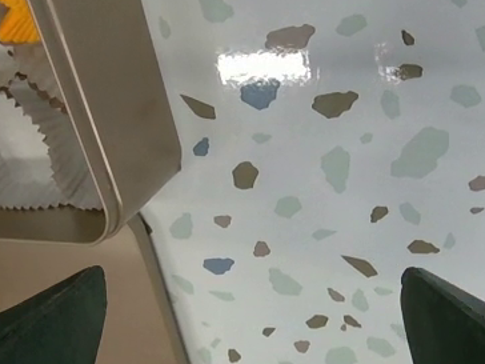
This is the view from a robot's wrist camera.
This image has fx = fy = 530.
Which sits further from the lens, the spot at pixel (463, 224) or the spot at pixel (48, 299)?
The spot at pixel (463, 224).

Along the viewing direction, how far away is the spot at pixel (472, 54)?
18.8 centimeters.

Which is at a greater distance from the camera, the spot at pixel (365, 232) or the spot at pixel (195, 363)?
The spot at pixel (195, 363).

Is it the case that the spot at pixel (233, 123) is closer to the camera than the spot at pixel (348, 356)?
Yep.

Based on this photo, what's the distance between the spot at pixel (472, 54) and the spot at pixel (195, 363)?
24.7 centimeters.

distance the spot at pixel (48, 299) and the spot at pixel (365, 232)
16.0 centimeters.

